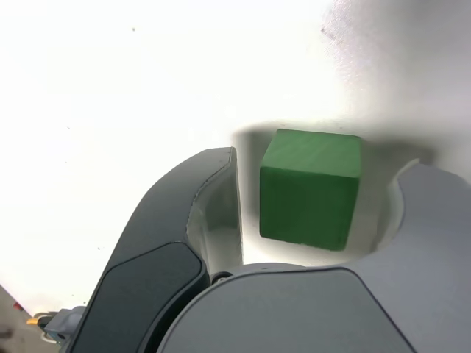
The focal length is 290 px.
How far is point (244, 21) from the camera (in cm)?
12.8
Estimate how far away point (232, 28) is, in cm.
13.1
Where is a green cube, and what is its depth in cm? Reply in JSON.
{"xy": [309, 187], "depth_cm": 11.5}
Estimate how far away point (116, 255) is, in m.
0.073
